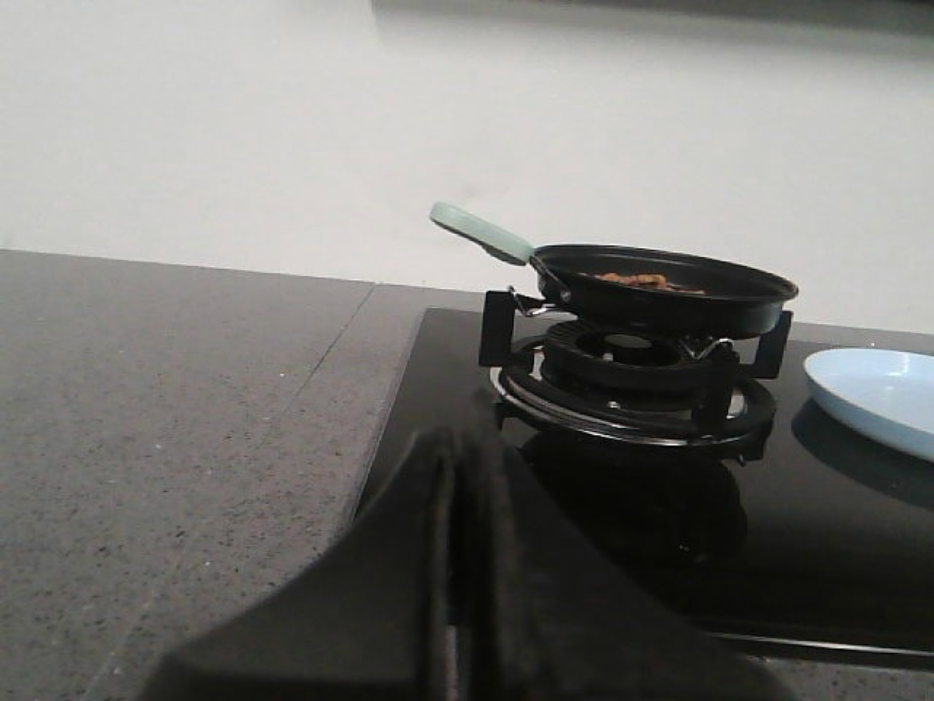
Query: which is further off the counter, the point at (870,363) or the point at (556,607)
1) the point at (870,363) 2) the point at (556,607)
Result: 2) the point at (556,607)
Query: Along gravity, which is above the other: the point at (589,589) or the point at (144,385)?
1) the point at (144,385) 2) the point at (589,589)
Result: 2) the point at (589,589)
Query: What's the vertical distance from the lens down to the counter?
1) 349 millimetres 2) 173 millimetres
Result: 2) 173 millimetres
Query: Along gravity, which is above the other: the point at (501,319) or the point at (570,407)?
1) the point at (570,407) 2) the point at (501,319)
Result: 2) the point at (501,319)
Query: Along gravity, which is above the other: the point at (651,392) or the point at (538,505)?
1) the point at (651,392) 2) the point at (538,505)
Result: 2) the point at (538,505)
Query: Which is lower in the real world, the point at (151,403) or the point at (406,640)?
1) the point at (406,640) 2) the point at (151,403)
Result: 2) the point at (151,403)
